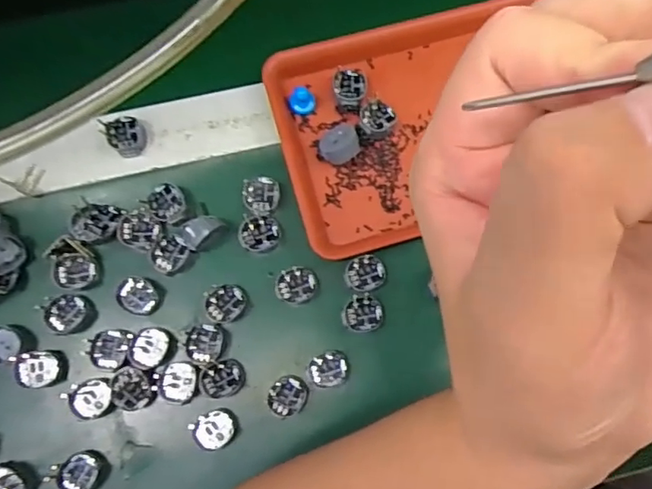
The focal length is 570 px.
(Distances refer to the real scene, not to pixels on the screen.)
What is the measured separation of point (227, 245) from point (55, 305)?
0.122 m

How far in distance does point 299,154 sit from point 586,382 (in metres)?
0.339

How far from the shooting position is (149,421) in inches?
15.93

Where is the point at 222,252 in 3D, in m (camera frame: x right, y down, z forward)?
(-0.074, 0.006, 0.423)

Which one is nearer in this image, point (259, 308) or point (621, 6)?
point (621, 6)

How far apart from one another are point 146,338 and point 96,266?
6.4cm

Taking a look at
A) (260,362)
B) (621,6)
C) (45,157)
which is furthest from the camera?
(45,157)

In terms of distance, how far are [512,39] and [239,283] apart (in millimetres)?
323

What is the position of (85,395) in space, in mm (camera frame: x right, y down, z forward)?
(-162, 104, 405)

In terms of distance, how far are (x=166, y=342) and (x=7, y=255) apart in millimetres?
125

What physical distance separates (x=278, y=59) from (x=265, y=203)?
4.06 inches

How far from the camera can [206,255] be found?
424 mm

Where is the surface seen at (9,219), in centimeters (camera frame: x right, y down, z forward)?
(-22.2, -1.7, 43.3)

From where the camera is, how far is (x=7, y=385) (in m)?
0.415

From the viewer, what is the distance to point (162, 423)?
1.323 feet

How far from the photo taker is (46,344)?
0.430 m

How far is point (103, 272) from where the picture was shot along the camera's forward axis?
428 millimetres

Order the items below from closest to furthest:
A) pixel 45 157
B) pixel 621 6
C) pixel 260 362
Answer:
pixel 621 6 < pixel 260 362 < pixel 45 157

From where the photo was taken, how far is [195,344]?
40.3 centimetres

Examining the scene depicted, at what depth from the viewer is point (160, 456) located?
16.00 inches

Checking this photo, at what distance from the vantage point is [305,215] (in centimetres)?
40.4

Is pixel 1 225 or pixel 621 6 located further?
pixel 1 225
